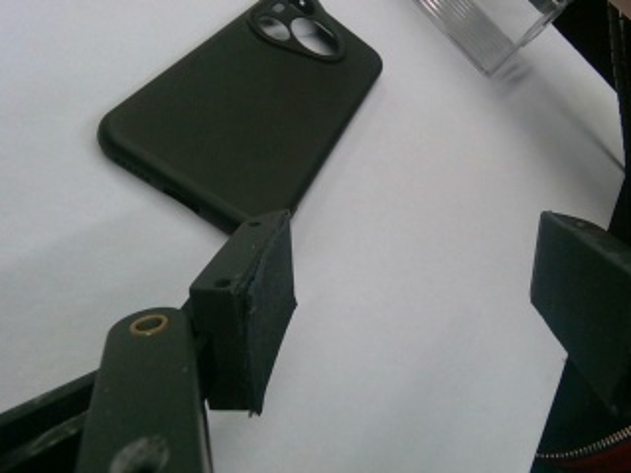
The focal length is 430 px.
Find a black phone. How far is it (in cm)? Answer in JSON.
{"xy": [227, 131], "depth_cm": 18.1}
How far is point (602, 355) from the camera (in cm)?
8.0
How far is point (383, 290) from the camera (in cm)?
19.8
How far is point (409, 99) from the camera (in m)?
0.280
